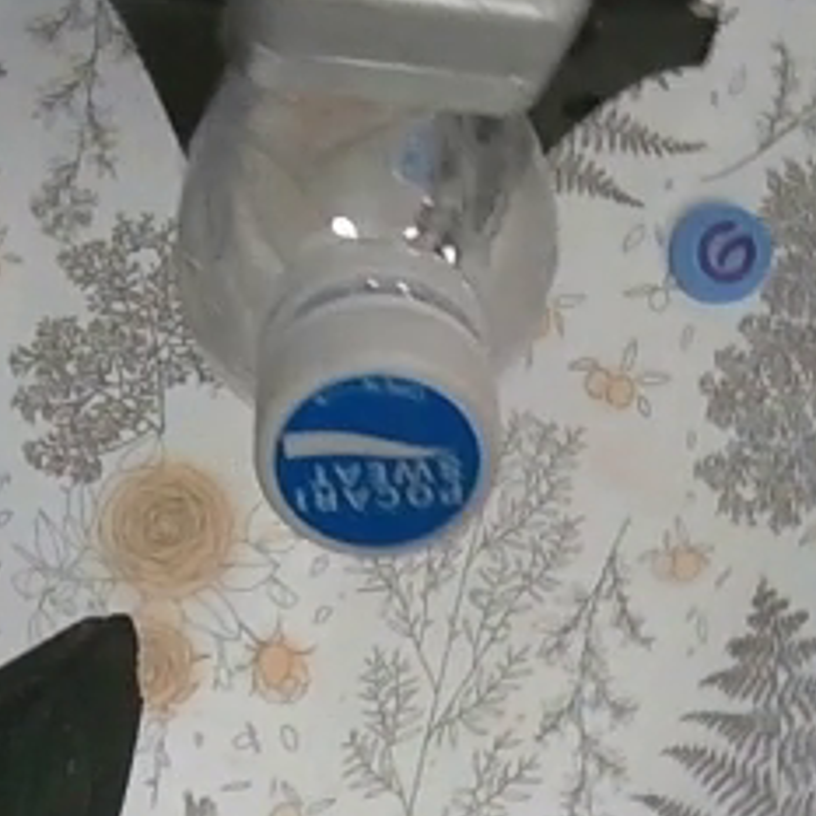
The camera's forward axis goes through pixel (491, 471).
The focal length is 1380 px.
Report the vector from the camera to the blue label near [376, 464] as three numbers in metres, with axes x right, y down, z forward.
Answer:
[-0.014, -0.001, 0.164]
